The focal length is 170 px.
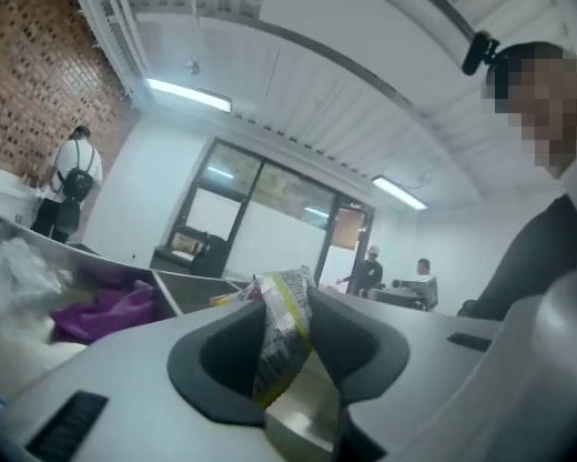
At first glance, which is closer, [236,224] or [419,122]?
[419,122]

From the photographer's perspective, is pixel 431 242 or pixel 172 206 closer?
pixel 172 206

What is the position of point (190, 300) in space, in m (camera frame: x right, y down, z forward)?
(-0.249, 0.183, 0.382)

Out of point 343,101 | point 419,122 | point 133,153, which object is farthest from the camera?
point 133,153

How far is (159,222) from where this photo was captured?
2.039m

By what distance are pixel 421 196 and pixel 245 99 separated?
3.640 m

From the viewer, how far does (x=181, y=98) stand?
77.85 inches

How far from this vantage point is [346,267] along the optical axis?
3.460m

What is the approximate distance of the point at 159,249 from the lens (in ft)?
5.358

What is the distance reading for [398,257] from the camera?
138.58 inches

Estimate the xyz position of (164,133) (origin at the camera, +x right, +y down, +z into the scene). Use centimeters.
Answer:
(-202.0, -153.4, 205.7)

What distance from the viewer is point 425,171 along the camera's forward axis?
7.053ft

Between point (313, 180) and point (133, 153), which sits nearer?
point (133, 153)

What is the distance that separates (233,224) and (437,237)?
3981mm

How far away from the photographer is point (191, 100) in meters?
2.017

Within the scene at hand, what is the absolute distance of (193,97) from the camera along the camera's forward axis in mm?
1455

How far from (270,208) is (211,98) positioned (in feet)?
6.344

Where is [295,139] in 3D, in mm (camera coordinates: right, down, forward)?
(125, -1516, 2520)

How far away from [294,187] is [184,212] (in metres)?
1.995

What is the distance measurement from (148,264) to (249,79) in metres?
2.833

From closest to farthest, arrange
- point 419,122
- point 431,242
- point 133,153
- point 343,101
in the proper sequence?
1. point 419,122
2. point 343,101
3. point 133,153
4. point 431,242

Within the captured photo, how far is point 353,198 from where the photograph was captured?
3369 mm

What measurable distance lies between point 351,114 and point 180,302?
2.332 meters
